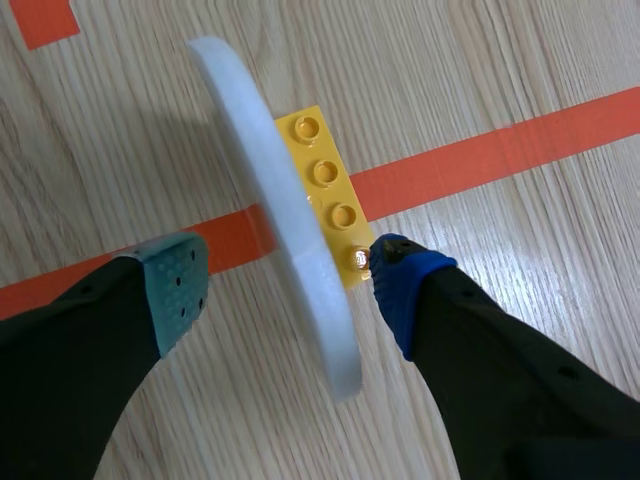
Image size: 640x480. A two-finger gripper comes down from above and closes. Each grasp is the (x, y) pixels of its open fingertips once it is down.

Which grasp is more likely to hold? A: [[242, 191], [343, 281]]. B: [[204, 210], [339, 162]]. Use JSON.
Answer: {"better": "B", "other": "too_narrow"}

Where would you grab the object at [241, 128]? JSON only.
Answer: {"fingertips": [[231, 242], [339, 198]]}

